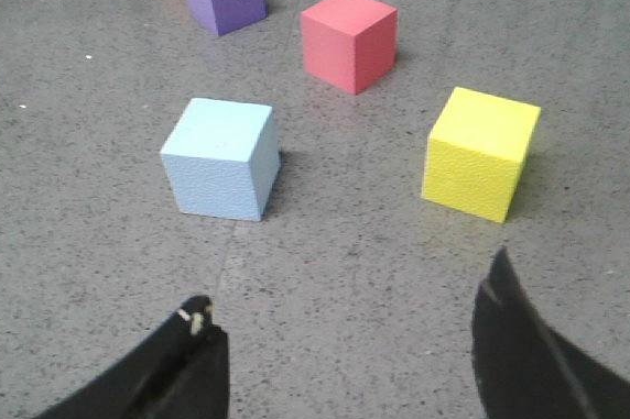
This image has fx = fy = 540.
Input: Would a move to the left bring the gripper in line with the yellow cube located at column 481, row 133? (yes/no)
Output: No
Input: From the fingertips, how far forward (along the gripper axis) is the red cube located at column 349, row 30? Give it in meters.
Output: Around 0.369 m
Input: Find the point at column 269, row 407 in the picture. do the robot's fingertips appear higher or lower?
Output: Higher
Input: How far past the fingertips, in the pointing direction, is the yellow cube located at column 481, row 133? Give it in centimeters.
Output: Around 24.5 cm
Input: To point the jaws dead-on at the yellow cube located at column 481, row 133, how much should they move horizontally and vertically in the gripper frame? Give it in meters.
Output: Right by 0.091 m, then down by 0.024 m
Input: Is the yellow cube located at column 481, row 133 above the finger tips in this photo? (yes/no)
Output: Yes
